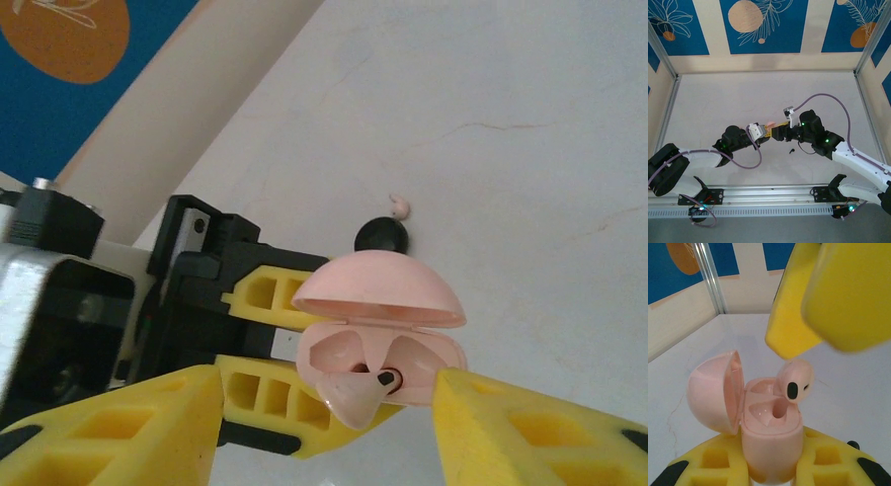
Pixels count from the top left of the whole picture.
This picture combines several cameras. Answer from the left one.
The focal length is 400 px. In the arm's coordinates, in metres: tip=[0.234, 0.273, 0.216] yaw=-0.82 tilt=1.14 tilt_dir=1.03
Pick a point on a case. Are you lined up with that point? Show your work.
Case: at (425, 354)
Where the gripper would land if lowered vertically: (357, 398)
Offset right in the picture: about 0.017 m
Offset up in the picture: about 0.011 m
Picture right, in the arm's axes = (cos(yaw), sin(yaw)) = (cos(-0.82), sin(-0.82)) = (0.682, -0.731)
Picture up, in the arm's axes = (-sin(yaw), cos(yaw)) = (0.731, 0.682)
Move = offset right * picture right + offset up * picture up = 0.017 * (0.682, -0.731) + 0.011 * (0.731, 0.682) = (0.020, -0.005) m
Goal = tip + move = (0.234, 0.273) + (0.020, -0.005) = (0.254, 0.268) m
Length of the move = sqrt(0.020^2 + (-0.005)^2) = 0.021 m
Lined up (within 0.02 m)? 0.021 >= 0.02, so no
